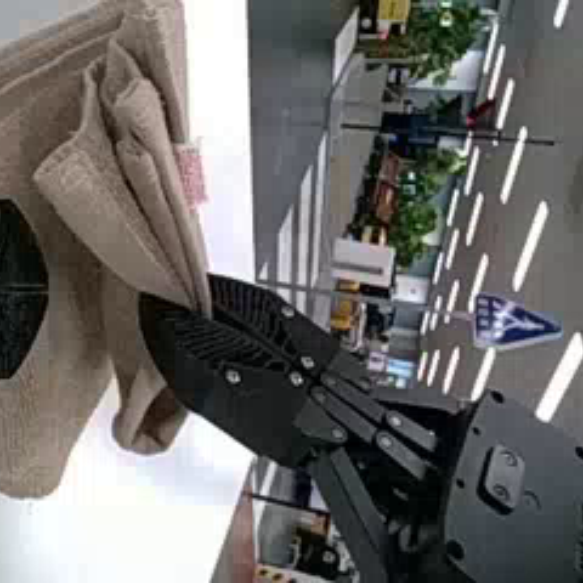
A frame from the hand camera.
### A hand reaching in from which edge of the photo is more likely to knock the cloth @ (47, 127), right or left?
Left.

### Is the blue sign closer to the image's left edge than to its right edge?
No.

